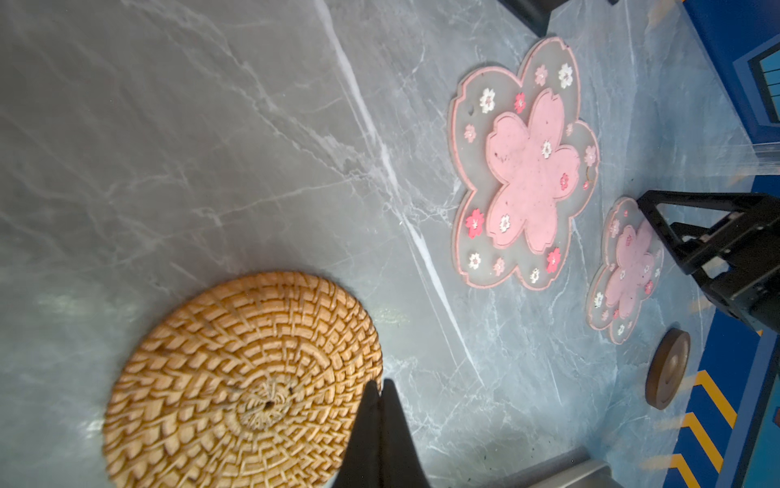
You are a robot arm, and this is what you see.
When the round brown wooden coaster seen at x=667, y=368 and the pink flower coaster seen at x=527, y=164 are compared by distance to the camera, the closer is the pink flower coaster.
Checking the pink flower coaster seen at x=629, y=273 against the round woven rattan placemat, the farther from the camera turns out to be the pink flower coaster.
